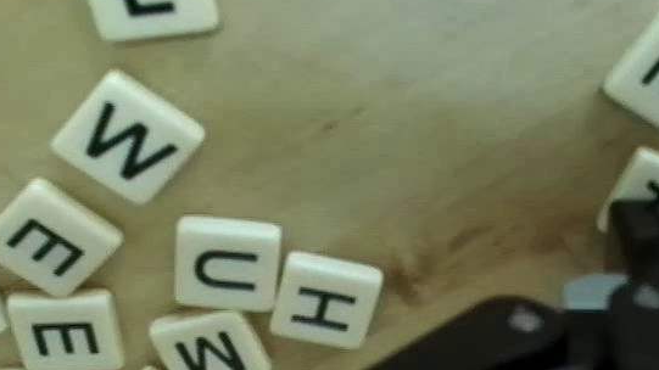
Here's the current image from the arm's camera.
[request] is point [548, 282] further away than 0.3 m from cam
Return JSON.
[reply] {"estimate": false}
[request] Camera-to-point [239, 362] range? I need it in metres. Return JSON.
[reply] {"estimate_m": 0.186}
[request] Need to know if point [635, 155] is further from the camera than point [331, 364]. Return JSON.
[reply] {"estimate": false}
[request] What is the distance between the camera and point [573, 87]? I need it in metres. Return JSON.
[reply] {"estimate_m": 0.155}
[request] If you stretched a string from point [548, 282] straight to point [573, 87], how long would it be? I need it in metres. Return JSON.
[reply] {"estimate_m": 0.044}
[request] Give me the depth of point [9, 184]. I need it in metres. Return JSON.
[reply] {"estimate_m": 0.172}
